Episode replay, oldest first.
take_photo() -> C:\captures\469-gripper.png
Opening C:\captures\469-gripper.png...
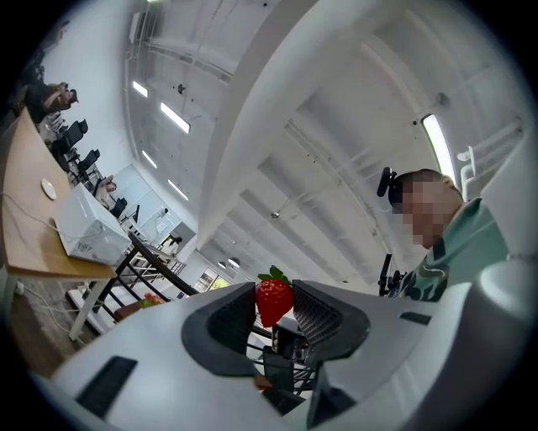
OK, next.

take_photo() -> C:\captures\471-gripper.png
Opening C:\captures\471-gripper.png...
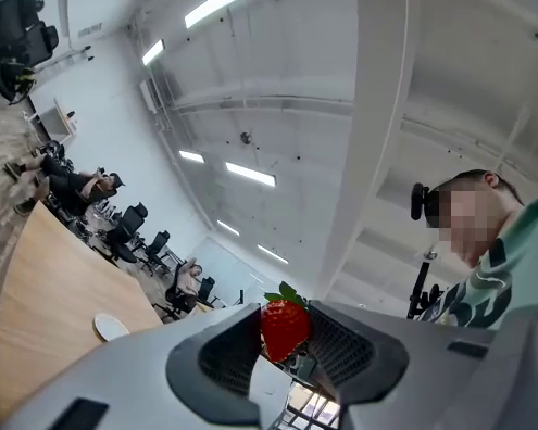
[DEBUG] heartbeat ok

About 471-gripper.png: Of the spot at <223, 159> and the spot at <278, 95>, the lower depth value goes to the spot at <278, 95>.
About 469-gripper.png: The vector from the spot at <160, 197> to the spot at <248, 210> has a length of four hundred thirty-four centimetres.
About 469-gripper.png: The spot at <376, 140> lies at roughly one hundred forty-two centimetres from the camera.
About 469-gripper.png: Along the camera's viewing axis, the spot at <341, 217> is two hundred seventy-nine centimetres out.
